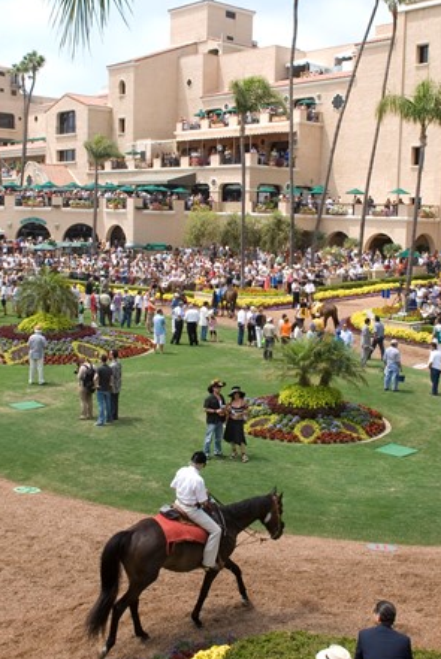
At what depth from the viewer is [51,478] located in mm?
13152

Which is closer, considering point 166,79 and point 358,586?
point 358,586

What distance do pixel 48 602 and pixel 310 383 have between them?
930cm

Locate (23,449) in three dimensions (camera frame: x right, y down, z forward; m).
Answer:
(-3.71, 2.25, 14.66)

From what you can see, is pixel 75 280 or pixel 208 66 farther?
pixel 208 66

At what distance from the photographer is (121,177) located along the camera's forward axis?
5687 cm

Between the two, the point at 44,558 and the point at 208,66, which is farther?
the point at 208,66

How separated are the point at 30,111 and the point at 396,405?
67261 mm

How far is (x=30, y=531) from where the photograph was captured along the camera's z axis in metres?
10.7

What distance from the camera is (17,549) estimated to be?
10.1m

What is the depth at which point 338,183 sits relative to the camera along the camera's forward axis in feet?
167

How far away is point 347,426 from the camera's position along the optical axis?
16070 millimetres

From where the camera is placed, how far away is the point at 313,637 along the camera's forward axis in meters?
7.19

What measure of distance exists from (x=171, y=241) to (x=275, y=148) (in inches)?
409

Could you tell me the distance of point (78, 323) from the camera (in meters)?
24.9

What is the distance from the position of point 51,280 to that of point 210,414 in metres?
11.5

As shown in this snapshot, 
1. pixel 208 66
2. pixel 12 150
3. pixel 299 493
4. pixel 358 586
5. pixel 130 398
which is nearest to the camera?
pixel 358 586

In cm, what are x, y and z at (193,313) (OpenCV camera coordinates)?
(-89, -56, 2556)

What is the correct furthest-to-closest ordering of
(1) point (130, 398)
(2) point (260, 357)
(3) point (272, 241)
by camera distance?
(3) point (272, 241) → (2) point (260, 357) → (1) point (130, 398)

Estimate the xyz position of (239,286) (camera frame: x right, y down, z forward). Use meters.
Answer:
(0.98, -2.19, 38.34)

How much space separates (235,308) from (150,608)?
2370 cm

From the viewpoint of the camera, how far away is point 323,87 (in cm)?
5096

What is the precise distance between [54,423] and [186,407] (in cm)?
313
